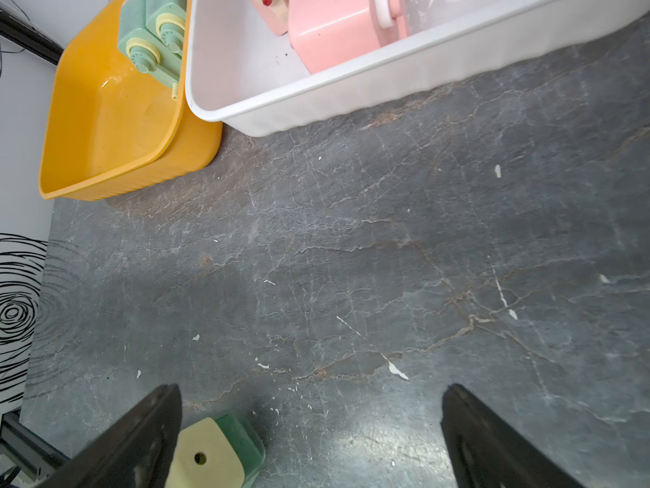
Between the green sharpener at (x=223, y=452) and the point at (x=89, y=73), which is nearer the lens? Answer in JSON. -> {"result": "green sharpener at (x=223, y=452)"}
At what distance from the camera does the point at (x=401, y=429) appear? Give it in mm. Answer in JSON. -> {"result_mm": 200}
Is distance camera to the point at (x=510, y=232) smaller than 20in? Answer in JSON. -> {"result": true}
